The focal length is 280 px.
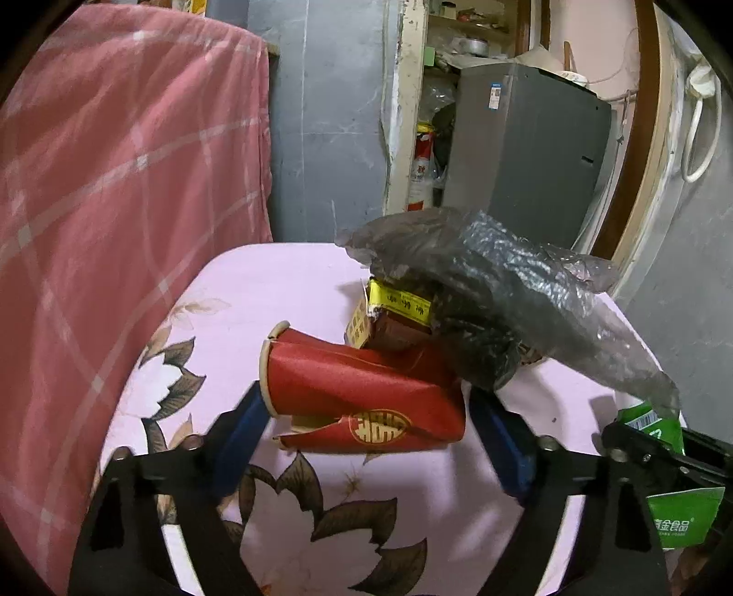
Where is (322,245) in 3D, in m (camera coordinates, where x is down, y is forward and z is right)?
(-0.062, 0.269, -0.044)

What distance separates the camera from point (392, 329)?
0.126 metres

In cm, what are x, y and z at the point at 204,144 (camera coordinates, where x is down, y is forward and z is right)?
(-16.0, 20.4, -15.9)

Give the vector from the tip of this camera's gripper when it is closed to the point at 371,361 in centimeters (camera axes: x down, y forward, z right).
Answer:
(-1.4, -1.8, 0.2)

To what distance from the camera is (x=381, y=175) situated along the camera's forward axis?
483mm

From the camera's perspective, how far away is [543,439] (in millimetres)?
68

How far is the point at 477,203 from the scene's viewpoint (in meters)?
0.955

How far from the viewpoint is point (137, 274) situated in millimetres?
153

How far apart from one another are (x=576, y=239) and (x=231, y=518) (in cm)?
130.9

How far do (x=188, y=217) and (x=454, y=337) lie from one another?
247 millimetres

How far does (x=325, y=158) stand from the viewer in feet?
1.502

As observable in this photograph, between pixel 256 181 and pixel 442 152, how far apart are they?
1210 millimetres

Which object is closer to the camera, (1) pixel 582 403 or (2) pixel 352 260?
(1) pixel 582 403

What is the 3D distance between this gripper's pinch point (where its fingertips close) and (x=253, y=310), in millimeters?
113

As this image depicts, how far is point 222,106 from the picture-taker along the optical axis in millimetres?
211

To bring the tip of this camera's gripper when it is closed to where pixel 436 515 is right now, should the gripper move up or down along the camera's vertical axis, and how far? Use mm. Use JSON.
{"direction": "down", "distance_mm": 60}

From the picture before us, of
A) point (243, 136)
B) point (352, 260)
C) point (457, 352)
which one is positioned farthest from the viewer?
point (243, 136)

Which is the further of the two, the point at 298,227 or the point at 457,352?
the point at 298,227

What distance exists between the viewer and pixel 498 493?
0.107m

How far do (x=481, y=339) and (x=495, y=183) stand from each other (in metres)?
0.935

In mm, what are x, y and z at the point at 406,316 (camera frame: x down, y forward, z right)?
(3, 123, 17)

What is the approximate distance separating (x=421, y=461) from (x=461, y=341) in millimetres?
77

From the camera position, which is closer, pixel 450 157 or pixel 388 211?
pixel 388 211

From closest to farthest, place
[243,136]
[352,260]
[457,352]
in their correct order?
[457,352]
[352,260]
[243,136]

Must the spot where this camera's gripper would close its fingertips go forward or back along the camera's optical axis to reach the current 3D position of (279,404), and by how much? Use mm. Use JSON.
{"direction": "back", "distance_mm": 31}

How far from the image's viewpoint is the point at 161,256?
0.180m

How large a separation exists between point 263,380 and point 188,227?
201 millimetres
